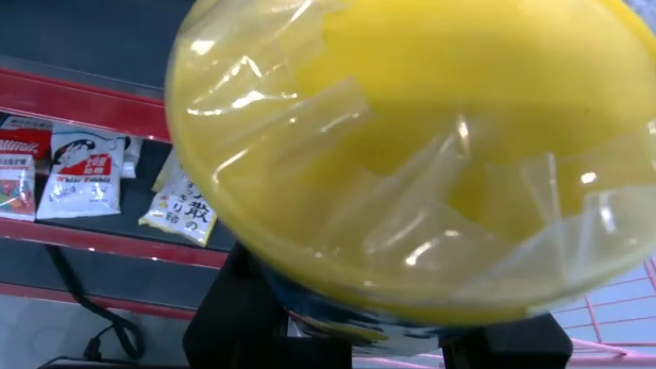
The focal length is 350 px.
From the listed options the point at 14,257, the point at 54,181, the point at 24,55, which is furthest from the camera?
the point at 14,257

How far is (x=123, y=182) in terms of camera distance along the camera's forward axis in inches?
27.23

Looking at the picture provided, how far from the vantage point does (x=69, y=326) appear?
3.174 feet

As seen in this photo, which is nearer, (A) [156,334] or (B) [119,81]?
(B) [119,81]

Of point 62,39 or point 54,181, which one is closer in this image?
point 62,39

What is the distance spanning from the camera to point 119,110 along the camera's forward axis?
311 millimetres

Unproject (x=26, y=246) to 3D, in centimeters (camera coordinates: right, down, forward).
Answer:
(-83.1, 17.0, 95.9)

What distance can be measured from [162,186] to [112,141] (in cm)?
12.9

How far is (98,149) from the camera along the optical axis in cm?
66.5

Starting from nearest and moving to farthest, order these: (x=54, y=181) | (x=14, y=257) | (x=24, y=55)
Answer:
(x=24, y=55) → (x=54, y=181) → (x=14, y=257)

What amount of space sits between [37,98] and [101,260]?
81.8cm

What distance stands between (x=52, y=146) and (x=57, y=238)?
173mm

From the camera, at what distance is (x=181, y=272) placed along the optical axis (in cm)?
99.9

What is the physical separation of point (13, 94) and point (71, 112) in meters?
0.046

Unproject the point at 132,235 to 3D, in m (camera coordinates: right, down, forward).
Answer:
(-0.364, 0.096, 0.649)

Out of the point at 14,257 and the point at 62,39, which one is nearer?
the point at 62,39

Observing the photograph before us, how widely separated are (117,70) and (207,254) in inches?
16.99

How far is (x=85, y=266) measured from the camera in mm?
961

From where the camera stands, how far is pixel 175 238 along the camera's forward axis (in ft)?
2.147

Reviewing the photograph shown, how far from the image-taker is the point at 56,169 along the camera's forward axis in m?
0.644

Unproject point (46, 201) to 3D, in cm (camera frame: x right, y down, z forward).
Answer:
(-51.3, 3.1, 63.5)

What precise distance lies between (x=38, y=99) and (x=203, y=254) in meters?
0.416

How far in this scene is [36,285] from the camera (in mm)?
925
